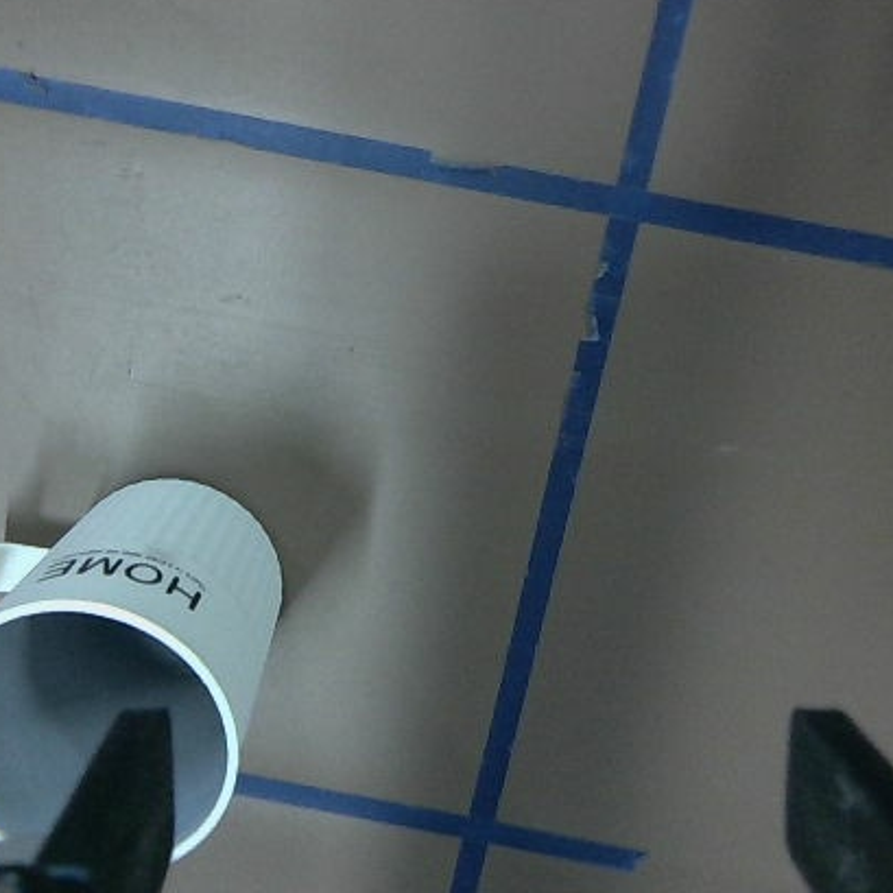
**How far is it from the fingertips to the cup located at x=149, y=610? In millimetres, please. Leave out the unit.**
133

